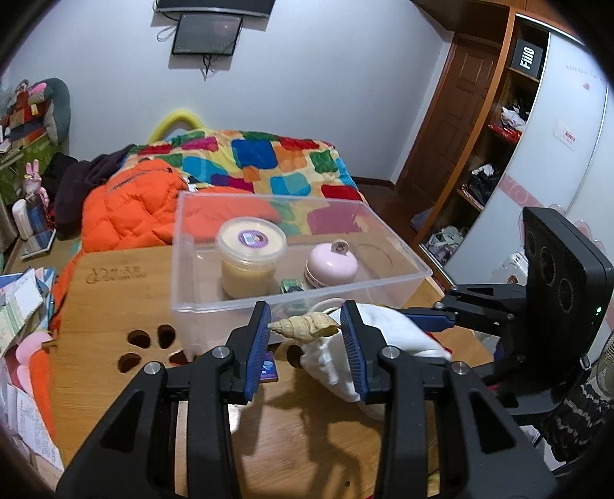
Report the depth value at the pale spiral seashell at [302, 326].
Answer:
0.110 meters.
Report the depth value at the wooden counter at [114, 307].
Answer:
0.176 meters.
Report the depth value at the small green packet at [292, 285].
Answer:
0.253 meters.
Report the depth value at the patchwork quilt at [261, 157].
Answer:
0.771 meters.
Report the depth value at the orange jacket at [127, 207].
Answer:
0.292 meters.
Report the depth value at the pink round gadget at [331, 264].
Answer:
0.262 meters.
